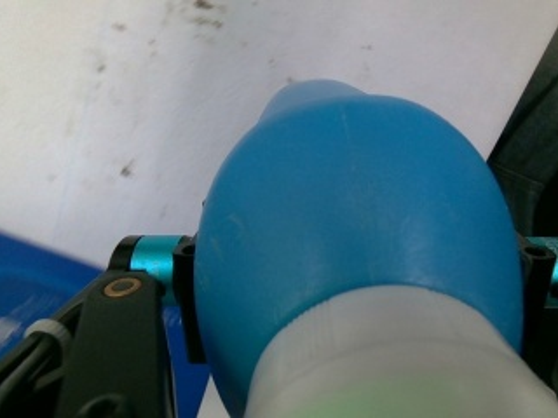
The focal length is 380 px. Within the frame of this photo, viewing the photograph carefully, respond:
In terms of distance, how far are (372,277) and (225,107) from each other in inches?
9.60

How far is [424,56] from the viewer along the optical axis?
26.5cm

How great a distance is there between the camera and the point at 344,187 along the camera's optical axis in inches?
2.69

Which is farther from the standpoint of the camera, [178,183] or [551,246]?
[178,183]

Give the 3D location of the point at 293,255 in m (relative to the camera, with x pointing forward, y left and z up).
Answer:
(0.066, -0.003, -0.008)

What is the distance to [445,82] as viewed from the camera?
26.9 centimetres

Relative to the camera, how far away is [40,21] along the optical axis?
0.28 m

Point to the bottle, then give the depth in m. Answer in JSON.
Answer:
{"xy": [361, 216], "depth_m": 0.066}

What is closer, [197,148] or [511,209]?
[197,148]

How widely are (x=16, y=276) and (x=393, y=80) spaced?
0.30 meters

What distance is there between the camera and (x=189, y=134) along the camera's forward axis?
291 millimetres

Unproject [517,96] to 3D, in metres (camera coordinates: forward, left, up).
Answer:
(0.266, -0.178, 0.084)

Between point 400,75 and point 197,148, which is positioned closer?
point 400,75

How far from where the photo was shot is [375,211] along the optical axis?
0.07 metres

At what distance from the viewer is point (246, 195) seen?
0.243 feet

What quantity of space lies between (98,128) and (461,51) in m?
0.27

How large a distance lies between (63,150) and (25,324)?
12.8cm

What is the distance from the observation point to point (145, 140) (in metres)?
0.29
